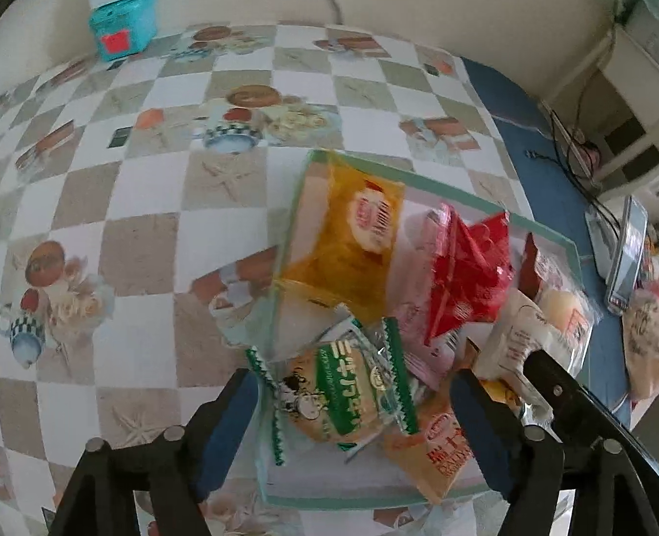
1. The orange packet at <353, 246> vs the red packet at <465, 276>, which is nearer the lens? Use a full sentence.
Comparing the orange packet at <353, 246> with the red packet at <465, 276>, the nearer to the camera is the red packet.
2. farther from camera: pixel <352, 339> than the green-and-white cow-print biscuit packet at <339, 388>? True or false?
True.
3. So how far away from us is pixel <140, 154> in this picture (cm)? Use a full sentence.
The depth of pixel <140, 154> is 21.2 cm.
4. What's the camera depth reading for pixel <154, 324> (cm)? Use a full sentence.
The range from the camera to pixel <154, 324> is 17.2 cm.
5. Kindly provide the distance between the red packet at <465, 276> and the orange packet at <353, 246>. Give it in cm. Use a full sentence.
The real-world distance between the red packet at <465, 276> and the orange packet at <353, 246> is approximately 6.3 cm.
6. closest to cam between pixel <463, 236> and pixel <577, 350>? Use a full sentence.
Looking at pixel <463, 236> and pixel <577, 350>, what sits nearer the lens is pixel <463, 236>.
